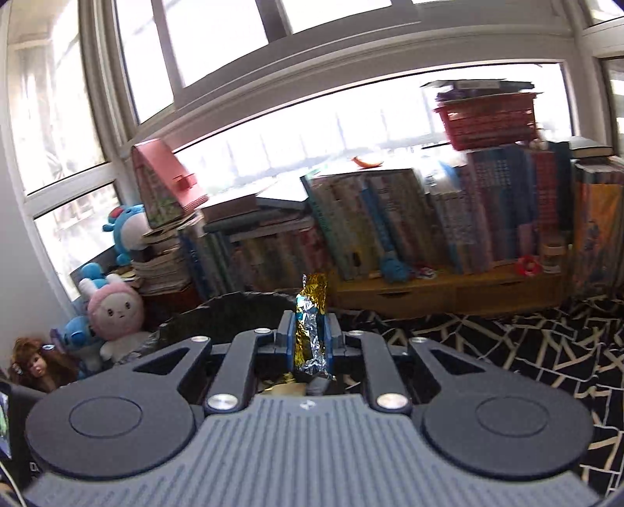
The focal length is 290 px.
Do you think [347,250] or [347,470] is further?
[347,250]

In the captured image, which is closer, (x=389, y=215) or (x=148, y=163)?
(x=389, y=215)

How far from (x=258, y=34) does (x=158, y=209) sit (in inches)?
21.48

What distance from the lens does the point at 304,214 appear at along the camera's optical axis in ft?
1.942

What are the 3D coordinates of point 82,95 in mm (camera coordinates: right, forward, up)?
(-874, 742, 600)

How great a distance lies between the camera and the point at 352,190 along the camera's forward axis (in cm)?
56.7

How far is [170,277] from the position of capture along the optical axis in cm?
69.3

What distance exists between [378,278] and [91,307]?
0.713m

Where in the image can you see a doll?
[34,366]

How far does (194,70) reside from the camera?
668 millimetres

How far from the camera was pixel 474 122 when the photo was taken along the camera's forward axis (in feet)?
1.402

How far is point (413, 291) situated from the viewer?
543 mm

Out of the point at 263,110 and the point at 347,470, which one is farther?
the point at 263,110

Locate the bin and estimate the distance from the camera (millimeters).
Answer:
(233, 312), 381 millimeters

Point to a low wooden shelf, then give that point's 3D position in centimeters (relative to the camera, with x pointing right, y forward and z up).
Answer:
(447, 288), at (26.7, 51.2, -7.2)

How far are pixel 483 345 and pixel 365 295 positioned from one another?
260mm

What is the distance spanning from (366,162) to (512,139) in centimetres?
30.1

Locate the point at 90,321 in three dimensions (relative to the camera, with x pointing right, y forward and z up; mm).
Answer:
(-571, 586, -186)

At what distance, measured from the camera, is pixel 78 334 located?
1.934 ft

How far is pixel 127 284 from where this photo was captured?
2.300 ft
